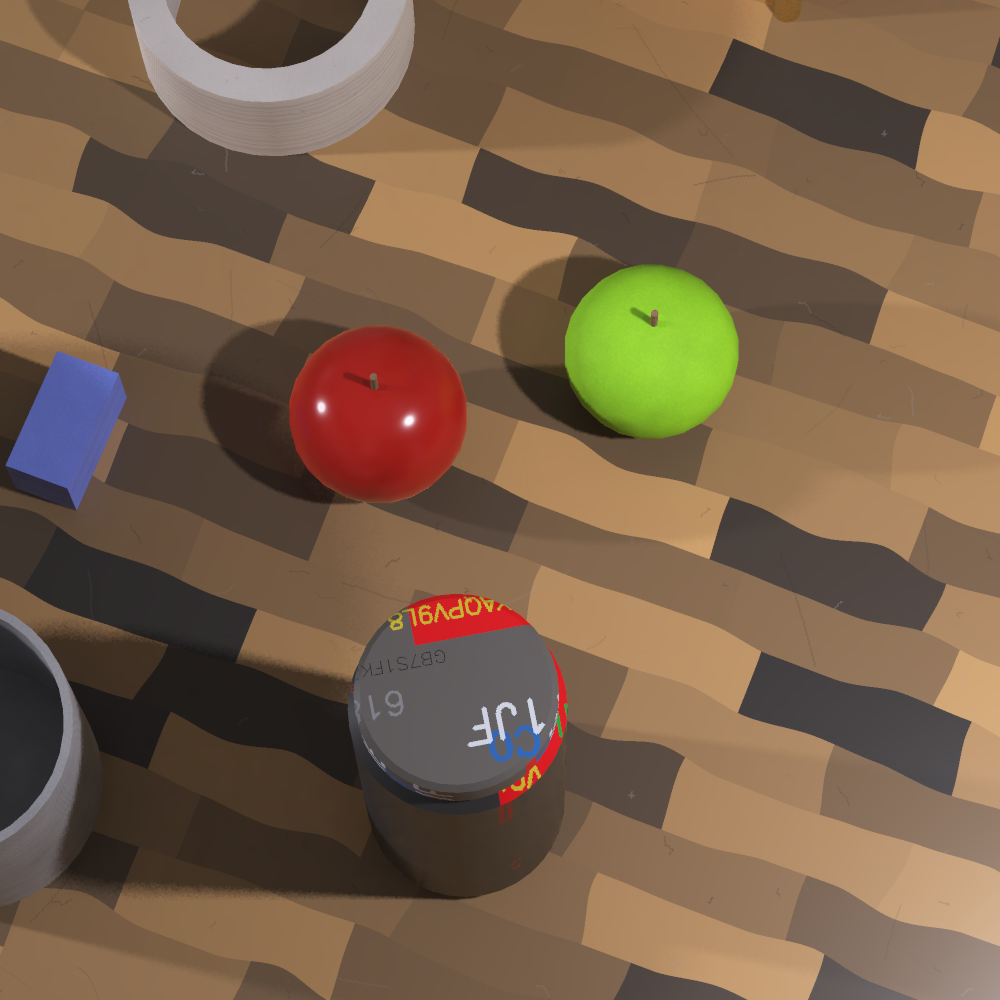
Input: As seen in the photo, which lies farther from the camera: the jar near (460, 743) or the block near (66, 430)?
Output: The more distant is the block.
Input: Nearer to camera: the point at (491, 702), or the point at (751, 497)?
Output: It's the point at (491, 702).
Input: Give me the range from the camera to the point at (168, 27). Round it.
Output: Estimated at 1.3m.
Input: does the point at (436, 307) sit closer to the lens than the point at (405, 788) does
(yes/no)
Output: No
